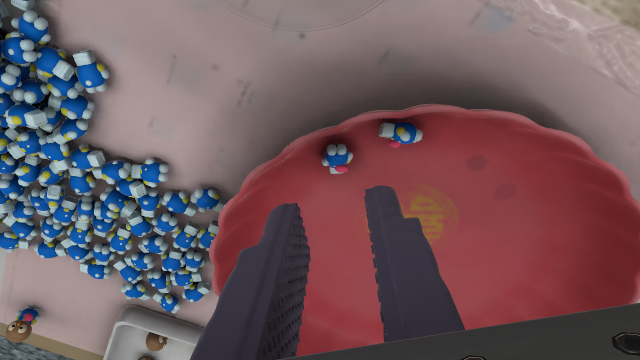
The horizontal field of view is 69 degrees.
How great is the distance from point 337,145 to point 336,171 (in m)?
0.016

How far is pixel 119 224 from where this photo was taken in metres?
0.311

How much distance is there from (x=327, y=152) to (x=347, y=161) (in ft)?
0.044

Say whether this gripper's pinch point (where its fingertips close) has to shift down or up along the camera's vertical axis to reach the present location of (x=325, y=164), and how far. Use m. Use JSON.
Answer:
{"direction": "up", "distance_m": 0.025}

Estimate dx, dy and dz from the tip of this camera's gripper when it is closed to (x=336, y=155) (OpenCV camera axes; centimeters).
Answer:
(0.2, -3.0, 6.0)

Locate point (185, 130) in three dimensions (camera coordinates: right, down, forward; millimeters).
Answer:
(-76, -28, 262)

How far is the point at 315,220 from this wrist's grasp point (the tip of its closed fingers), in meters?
0.108

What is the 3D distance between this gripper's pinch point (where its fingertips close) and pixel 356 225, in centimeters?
10.9

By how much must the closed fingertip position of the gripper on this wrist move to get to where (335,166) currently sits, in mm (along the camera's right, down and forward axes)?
(2, -24, 64)

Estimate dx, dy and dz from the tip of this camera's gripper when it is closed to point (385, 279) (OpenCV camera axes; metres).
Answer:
(0.009, 0.007, -0.072)

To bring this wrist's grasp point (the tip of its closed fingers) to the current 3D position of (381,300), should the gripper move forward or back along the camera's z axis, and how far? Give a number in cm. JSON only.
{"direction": "back", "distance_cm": 8.0}

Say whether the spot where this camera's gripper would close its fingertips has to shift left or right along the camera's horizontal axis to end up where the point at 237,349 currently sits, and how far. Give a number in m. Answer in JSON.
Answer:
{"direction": "left", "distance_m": 0.024}

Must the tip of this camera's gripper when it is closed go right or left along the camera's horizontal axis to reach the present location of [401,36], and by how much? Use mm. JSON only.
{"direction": "right", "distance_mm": 32}

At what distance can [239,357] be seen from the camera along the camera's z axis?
0.095 meters

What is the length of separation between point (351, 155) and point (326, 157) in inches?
0.53

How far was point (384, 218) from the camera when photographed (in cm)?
14.6

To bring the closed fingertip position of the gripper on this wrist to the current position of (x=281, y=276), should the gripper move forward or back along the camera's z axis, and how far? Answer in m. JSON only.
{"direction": "back", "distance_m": 0.054}

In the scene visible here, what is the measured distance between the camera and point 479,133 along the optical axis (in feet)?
0.794

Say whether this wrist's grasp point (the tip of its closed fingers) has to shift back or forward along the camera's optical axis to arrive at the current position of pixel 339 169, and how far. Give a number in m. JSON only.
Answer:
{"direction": "forward", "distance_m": 0.063}

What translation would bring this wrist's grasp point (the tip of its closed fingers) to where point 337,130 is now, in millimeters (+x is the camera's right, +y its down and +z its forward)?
(1, -39, 25)
